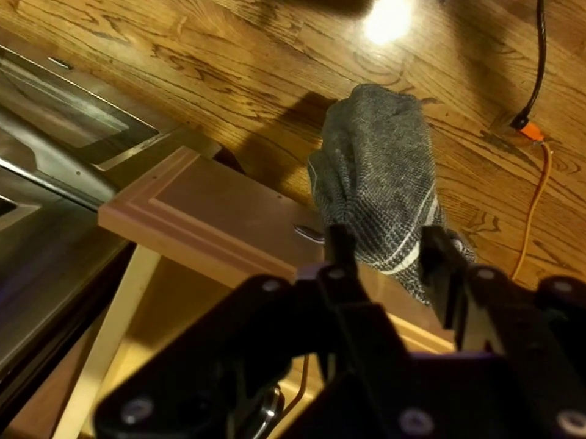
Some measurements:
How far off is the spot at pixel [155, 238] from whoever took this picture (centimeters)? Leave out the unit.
22.3

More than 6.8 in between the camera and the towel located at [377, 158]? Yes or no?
Yes.

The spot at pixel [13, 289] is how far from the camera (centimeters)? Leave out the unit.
38.5

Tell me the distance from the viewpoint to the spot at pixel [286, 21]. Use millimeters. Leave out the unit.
963

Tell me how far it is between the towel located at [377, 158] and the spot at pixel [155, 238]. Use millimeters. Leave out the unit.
194

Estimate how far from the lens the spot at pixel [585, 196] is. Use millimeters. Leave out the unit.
996

